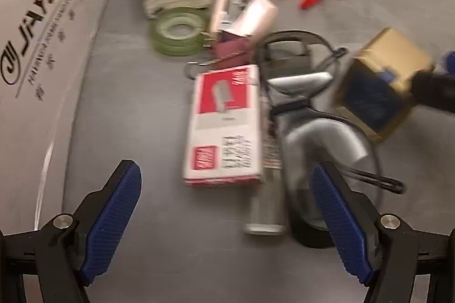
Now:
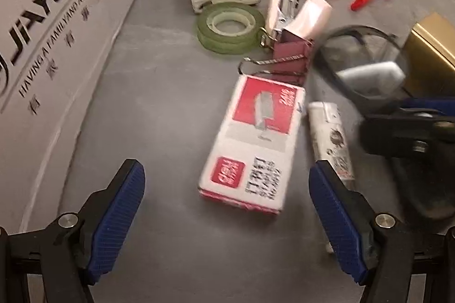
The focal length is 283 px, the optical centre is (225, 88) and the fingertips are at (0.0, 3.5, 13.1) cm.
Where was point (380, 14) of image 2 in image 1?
[331, 12]
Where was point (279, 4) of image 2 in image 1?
[224, 8]
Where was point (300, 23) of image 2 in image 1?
[241, 24]
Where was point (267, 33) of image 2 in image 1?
[209, 35]
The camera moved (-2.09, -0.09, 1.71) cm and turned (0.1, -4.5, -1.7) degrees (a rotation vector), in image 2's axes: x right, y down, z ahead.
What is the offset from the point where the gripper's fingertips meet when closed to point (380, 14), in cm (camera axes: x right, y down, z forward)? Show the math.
In image 1: (331, 12)
Lens distortion: too large to triangulate
Estimated depth ≈ 23.4 cm
Right of the camera ≈ 14.7 cm
Down from the camera ≈ -7.0 cm
Offset = (right, down, depth) − fingertips = (14.7, -7.0, 23.4) − (0.0, 3.5, 13.1) = (14.7, -10.5, 10.3) cm
Between the fingers? no
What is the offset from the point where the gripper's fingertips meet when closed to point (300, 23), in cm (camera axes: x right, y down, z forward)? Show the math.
In image 1: (241, 24)
Lens distortion: small
Corrected for the turn = (241, 24) rotated by (-0.1, 4.5, 1.7) degrees = (265, 25)
Shift in x = 265 − 300 = -35 px
Pixels from centre = 265 − 225 = 40 px
Depth = (focal length × move right − pixels from centre × move ahead) / shift = (283 × (-2.09) − 40 × 1.71) / (-35) = (-591.47 − 68.4) / (-35) = -659.87 / (-35) = 18.9 cm
Right of the camera ≈ 5.1 cm
Down from the camera ≈ -4.5 cm
Offset = (right, down, depth) − fingertips = (5.1, -4.5, 18.9) − (0.0, 3.5, 13.1) = (5.1, -8.0, 5.8) cm
Between the fingers? no
